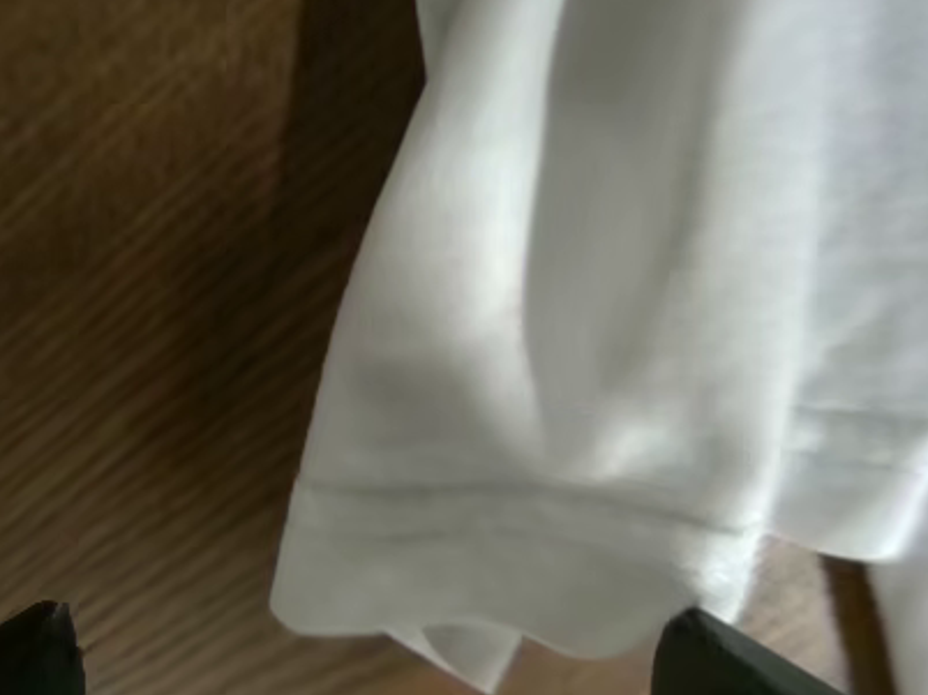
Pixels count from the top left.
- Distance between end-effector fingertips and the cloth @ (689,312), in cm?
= 5.6
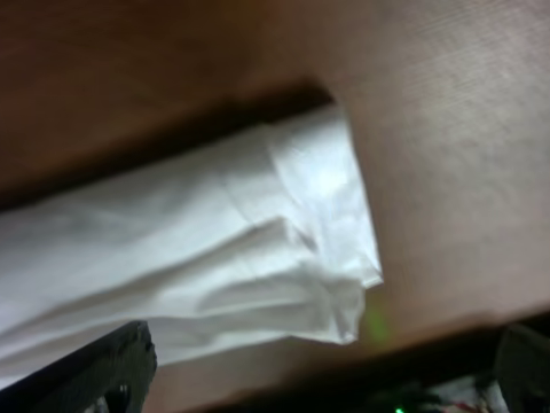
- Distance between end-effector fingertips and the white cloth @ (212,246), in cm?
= 7.6
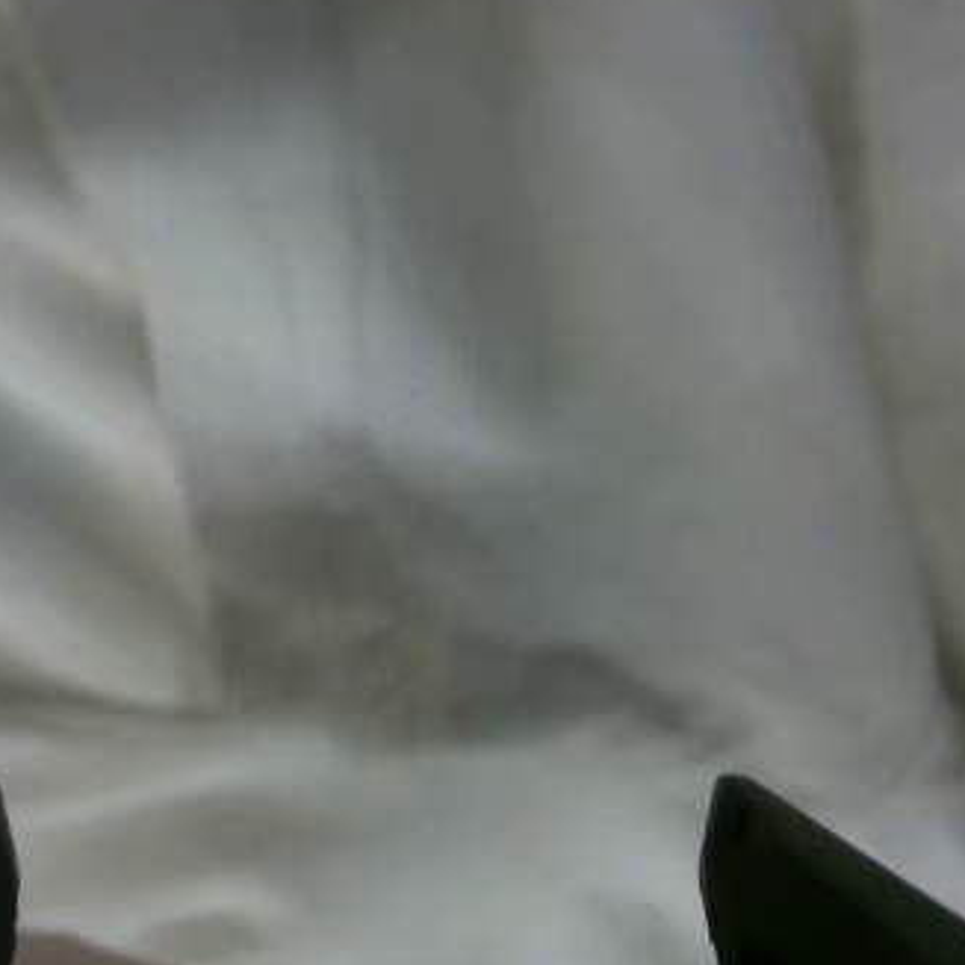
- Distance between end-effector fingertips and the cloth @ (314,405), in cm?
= 4.5
